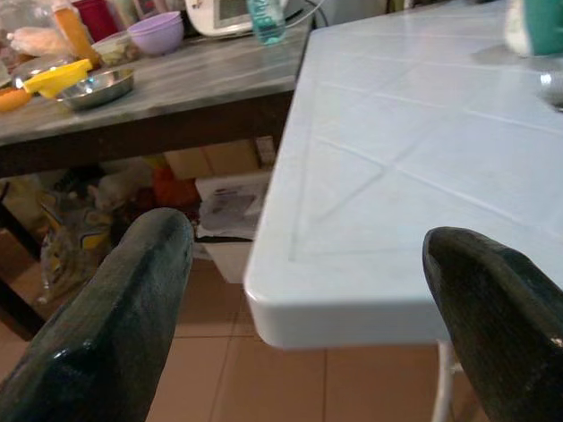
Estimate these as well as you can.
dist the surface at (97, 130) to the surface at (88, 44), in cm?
46.4cm
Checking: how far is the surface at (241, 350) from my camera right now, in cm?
100.6cm
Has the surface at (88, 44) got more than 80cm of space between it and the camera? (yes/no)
Yes
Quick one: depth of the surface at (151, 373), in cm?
7.5cm
